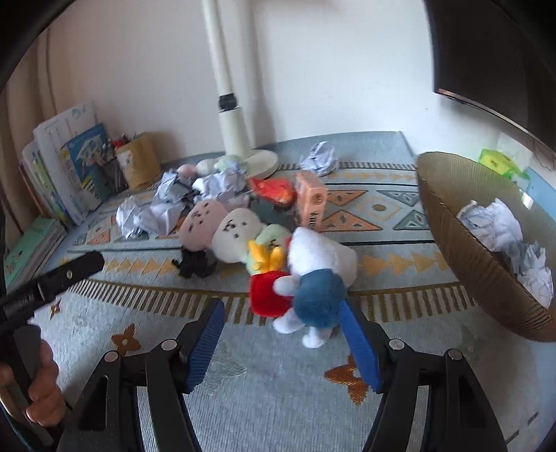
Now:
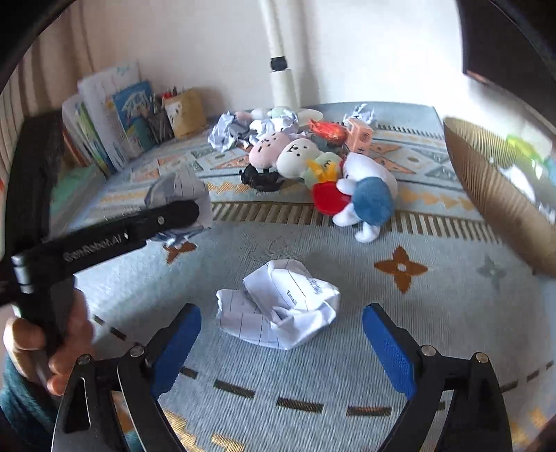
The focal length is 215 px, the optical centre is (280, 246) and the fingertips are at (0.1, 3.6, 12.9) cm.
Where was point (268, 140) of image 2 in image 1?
[200, 215]
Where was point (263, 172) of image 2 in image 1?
[199, 253]
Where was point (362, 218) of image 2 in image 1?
[307, 323]
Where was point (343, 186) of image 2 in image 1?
[282, 287]
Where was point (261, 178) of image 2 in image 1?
[200, 259]
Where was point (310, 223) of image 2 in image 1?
[253, 322]
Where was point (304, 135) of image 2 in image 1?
[246, 200]
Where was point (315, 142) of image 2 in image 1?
[259, 209]
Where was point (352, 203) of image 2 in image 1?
[293, 307]
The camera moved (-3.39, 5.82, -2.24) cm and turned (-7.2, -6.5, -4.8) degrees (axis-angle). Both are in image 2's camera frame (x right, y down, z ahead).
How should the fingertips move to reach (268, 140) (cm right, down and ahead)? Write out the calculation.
In image 1: (200, 215)
Lens distortion: too large to triangulate
Depth by eye ~ 21.7 cm
Right of the camera ~ -1.3 cm
Down from the camera ~ -11.8 cm
From the fingertips = (right, down, depth) - fingertips = (-1.3, -11.8, 21.7) - (0.1, 3.6, 12.9) = (-1.4, -15.4, 8.8) cm
Between the fingers? no
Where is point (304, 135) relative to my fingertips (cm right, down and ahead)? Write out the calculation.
In image 1: (246, 200)
Lens distortion: too large to triangulate
Depth by eye ~ 25.6 cm
Right of the camera ~ 3.2 cm
Down from the camera ~ -14.8 cm
From the fingertips = (right, down, depth) - fingertips = (3.2, -14.8, 25.6) - (0.1, 3.6, 12.9) = (3.1, -18.4, 12.7) cm
Between the fingers? no
